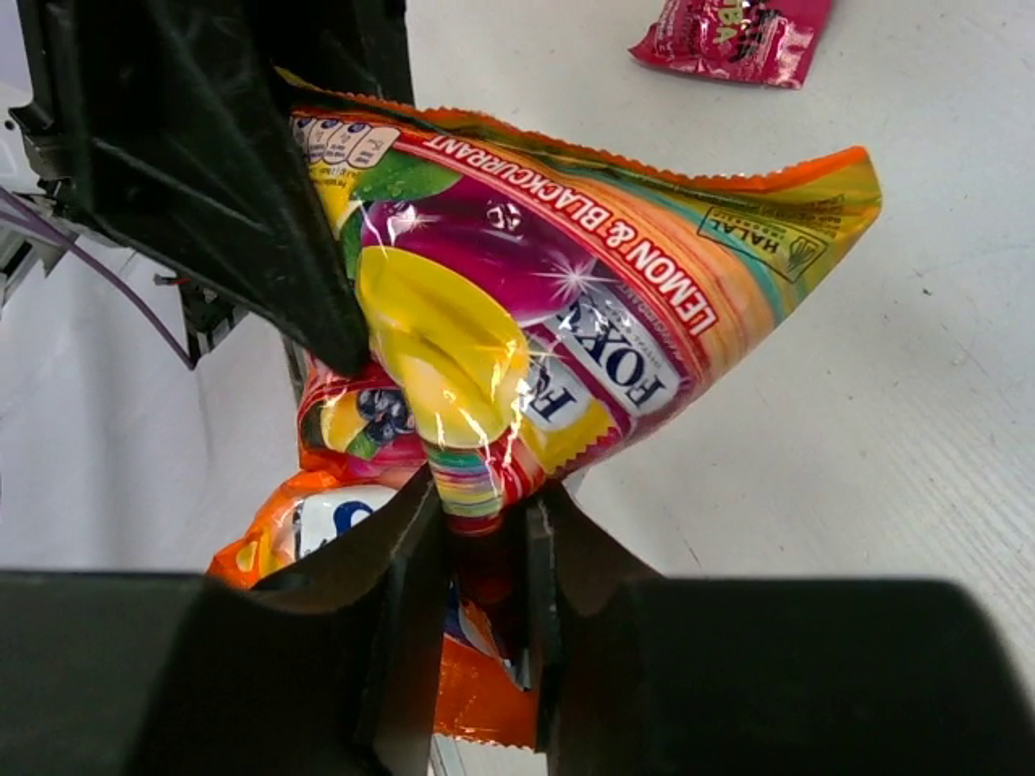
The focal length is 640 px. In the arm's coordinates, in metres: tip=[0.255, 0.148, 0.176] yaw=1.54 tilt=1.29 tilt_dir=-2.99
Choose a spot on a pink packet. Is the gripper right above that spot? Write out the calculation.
Pink packet: at (752, 41)
Spot straight below the gripper: (695, 543)
Offset right in the image ≈ 0.057 m
Offset up in the image ≈ 0.241 m
Image right, in the arm's axes = (cos(yaw), sin(yaw)) = (cos(1.54), sin(1.54)) = (0.031, 1.000)
Image up, in the arm's axes = (-sin(yaw), cos(yaw)) = (-1.000, 0.031)
Move = offset right * image right + offset up * image up = 0.057 * (0.031, 1.000) + 0.241 * (-1.000, 0.031) = (-0.239, 0.064) m
New position = tip + move = (0.255, 0.148) + (-0.239, 0.064) = (0.016, 0.212) m
Length of the move = sqrt((-0.239)^2 + 0.064^2) = 0.247 m
Lined up (within 0.02 m)? 0.247 >= 0.02, so no
